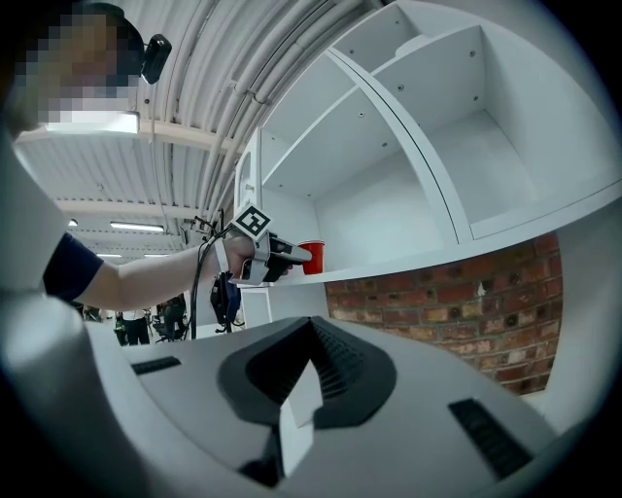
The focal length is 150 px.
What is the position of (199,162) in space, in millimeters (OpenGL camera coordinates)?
(-1598, 1201, -1631)

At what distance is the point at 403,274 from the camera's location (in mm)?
419

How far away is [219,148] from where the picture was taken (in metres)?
1.115

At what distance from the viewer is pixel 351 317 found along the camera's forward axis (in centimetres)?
55.2

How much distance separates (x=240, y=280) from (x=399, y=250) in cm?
40.0

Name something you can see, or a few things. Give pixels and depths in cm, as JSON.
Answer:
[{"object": "cup", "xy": [316, 263], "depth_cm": 35.8}]

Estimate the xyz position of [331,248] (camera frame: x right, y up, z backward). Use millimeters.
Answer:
(76, -6, -542)

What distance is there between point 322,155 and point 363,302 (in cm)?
51.2

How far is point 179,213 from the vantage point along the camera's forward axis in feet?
8.121

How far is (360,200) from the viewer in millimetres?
456

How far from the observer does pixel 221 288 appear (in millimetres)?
747

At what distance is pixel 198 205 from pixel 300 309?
3394mm

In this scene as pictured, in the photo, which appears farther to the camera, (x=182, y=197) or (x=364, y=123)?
(x=182, y=197)

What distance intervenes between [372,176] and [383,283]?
35.6 cm

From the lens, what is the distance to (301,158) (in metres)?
0.364

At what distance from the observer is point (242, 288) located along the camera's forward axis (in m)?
0.579

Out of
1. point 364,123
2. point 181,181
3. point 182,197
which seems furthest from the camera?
point 182,197

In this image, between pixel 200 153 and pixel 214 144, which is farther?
pixel 200 153
